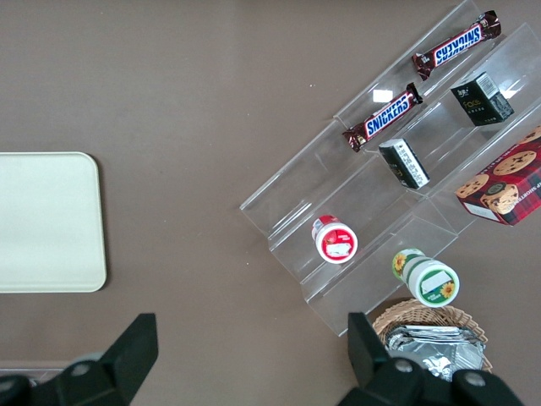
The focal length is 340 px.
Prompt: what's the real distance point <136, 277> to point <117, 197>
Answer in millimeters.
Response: About 157 mm.

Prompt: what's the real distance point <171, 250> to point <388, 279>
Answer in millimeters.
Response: About 390 mm.

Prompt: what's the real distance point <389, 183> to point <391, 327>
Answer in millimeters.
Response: About 267 mm.

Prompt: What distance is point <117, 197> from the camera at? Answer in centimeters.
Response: About 61.8 cm.

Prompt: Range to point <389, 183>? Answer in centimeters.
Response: About 60.7 cm.

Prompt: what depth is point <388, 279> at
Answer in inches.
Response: About 21.2 in.

